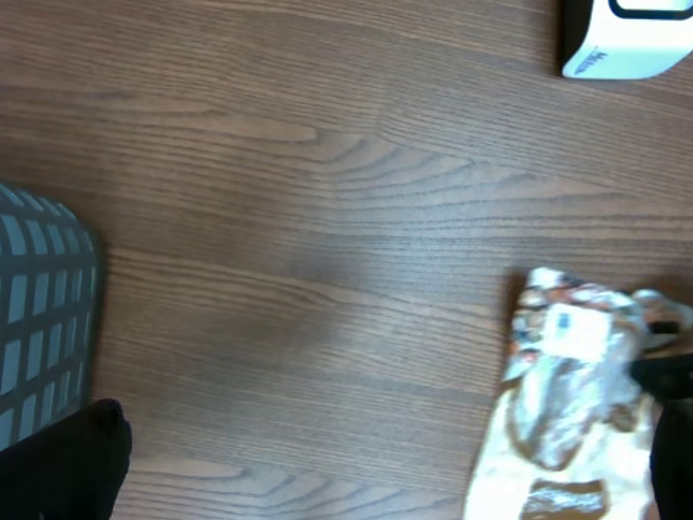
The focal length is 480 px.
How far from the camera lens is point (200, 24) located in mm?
383

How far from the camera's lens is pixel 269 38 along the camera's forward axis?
0.385 meters

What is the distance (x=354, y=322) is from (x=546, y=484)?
21.7cm

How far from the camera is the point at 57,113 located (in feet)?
1.256

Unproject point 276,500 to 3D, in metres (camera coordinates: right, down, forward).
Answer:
(-0.058, 0.201, 0.400)

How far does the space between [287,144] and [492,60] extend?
18.4 cm

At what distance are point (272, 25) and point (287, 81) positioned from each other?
46 mm

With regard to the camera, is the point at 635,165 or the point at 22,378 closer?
the point at 22,378

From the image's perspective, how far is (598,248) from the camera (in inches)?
15.69

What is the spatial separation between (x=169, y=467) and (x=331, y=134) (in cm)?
30.4

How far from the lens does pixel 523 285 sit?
0.398 metres

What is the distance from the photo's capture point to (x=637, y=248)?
399 mm

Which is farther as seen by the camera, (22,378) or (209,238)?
(209,238)

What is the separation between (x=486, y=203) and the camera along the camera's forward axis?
1.293 ft

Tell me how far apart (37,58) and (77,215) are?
4.92 inches

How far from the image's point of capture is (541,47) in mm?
390

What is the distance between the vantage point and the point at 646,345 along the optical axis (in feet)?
1.285

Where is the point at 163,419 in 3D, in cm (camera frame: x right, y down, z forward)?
(-14.9, 13.0, 39.5)

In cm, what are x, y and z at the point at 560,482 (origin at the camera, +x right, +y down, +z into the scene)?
(18.4, 19.1, 39.7)

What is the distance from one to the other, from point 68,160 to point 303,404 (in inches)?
10.62

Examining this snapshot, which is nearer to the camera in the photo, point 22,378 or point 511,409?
point 22,378
